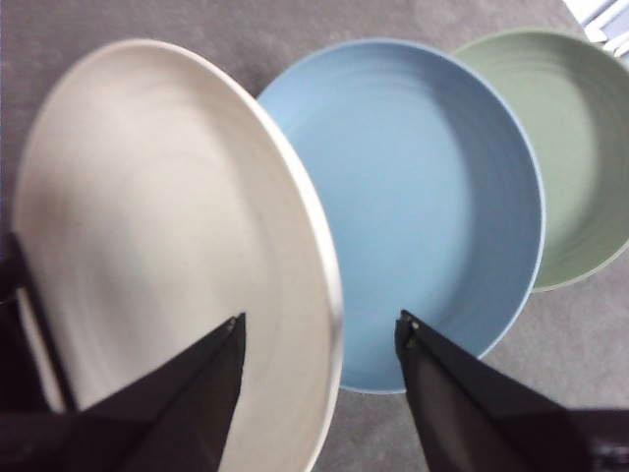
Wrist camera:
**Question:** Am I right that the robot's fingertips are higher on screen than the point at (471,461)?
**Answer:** yes

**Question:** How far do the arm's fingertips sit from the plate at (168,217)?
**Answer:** 0.117 meters

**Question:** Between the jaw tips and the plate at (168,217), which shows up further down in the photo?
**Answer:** the jaw tips

